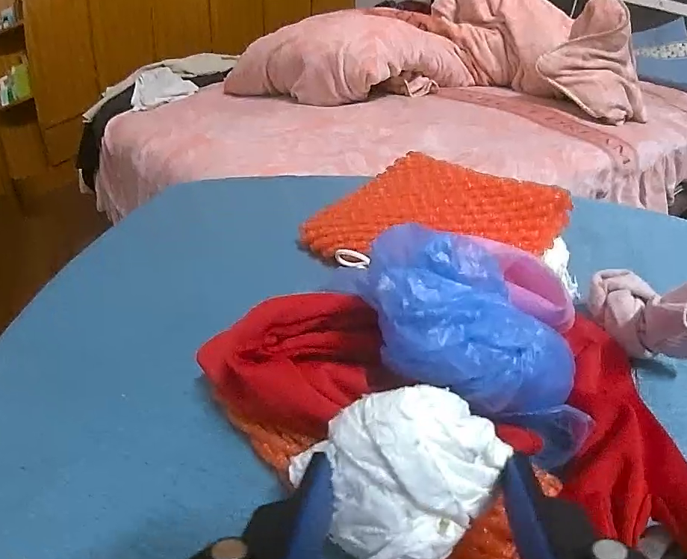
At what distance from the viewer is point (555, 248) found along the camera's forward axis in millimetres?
218

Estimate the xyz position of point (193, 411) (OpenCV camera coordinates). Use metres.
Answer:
(-0.069, 0.056, 0.192)

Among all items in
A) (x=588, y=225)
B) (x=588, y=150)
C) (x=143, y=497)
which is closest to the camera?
(x=143, y=497)

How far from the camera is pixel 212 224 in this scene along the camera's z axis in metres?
0.356

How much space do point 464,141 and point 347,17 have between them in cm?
50.4

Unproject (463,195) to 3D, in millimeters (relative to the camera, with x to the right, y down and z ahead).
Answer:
(66, -48, 250)

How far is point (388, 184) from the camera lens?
11.78 inches

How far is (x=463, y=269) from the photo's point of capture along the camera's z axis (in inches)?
5.23

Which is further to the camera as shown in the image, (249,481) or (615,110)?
(615,110)

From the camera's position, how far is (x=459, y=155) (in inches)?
24.22

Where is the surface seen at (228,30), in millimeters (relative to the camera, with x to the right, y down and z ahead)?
(-824, -1683, 2702)

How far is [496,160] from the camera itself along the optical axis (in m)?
0.609

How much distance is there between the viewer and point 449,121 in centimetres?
76.7

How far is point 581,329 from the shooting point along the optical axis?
0.190 m

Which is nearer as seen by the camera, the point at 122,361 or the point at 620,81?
the point at 122,361

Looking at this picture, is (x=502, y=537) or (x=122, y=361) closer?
(x=502, y=537)

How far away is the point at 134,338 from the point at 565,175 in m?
0.623

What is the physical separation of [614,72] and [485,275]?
1032mm

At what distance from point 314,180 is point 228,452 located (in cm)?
28.8

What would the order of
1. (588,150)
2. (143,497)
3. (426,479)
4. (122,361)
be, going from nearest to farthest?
1. (426,479)
2. (143,497)
3. (122,361)
4. (588,150)

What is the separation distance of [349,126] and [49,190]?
2.499 m

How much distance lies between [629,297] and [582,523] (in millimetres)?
153

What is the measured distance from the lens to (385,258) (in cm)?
14.0
